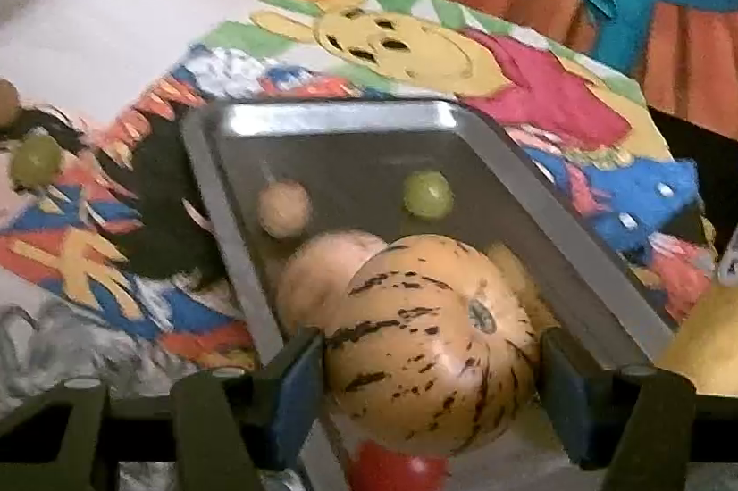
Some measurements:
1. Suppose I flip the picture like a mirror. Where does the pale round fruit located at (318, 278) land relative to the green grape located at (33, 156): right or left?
left
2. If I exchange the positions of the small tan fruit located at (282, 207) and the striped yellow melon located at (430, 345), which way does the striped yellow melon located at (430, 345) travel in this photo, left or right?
left
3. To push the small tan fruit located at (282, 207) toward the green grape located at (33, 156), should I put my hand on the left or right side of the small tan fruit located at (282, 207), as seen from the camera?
right
